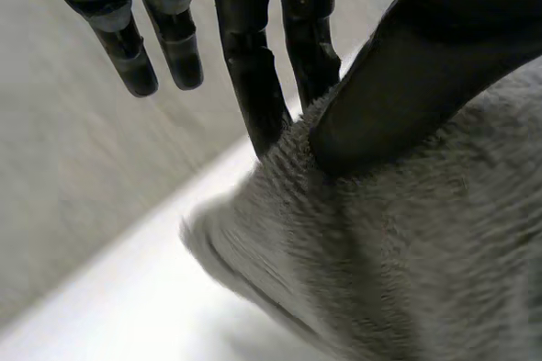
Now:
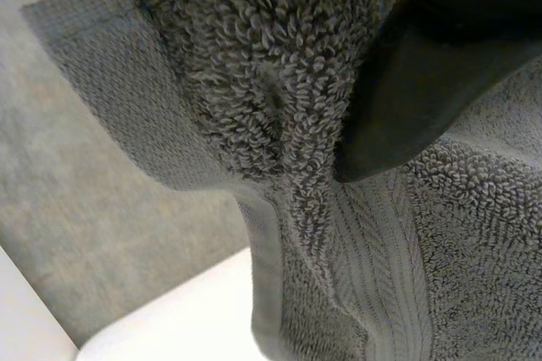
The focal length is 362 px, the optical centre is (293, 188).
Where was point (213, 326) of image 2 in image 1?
[58, 360]
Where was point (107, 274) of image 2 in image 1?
out of view
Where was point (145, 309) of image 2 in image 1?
out of view
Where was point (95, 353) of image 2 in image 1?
out of view
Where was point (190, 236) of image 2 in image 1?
[21, 253]
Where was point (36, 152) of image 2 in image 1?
out of view
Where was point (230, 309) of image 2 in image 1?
[81, 330]
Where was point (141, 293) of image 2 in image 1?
out of view
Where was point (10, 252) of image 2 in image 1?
out of view
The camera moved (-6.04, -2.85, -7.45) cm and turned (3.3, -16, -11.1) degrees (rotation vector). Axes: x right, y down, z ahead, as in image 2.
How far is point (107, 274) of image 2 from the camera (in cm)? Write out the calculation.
Same point in image 1: out of view, so can't triangulate
Estimated depth ~ 65.8 cm
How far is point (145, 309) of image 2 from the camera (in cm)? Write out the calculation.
Same point in image 1: out of view, so can't triangulate
Estimated depth ~ 66.8 cm
